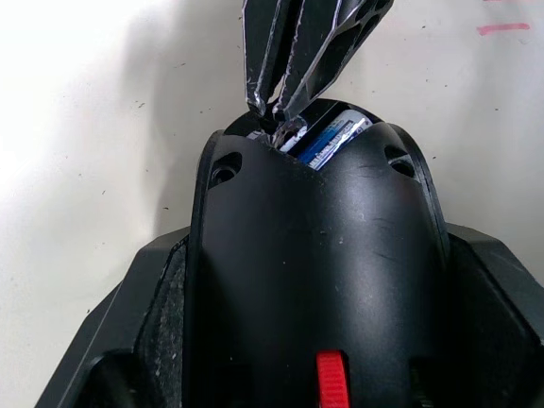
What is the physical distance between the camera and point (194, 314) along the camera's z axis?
0.239ft

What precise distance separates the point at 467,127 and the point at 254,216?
3.60 inches

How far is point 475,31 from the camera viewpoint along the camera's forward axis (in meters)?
0.153

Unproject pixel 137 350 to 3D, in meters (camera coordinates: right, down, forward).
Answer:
(-0.020, 0.022, 0.055)

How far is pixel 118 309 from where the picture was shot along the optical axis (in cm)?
6.1

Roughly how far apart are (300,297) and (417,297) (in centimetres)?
2.3

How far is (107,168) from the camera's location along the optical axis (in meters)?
0.126

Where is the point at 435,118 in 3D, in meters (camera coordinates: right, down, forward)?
(0.058, -0.030, 0.130)

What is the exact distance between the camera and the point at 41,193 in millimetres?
123

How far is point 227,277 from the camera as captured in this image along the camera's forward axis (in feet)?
0.241

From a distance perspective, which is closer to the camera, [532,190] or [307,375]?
[307,375]

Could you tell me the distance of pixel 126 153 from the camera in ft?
0.423

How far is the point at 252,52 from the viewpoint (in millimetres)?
82

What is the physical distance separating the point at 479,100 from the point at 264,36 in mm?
94

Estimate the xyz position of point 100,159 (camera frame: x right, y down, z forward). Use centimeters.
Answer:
(-5.9, -1.6, 12.8)

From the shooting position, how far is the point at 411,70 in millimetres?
143

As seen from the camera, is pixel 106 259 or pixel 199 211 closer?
pixel 199 211

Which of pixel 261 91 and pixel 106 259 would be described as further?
pixel 106 259

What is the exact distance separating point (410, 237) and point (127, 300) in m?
0.056

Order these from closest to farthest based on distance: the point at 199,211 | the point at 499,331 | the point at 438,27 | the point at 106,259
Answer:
the point at 499,331 < the point at 199,211 < the point at 106,259 < the point at 438,27

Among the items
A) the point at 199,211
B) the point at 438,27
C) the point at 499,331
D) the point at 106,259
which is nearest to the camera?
the point at 499,331

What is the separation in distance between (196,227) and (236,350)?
0.027 m

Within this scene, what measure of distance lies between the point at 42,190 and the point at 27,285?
0.033 metres
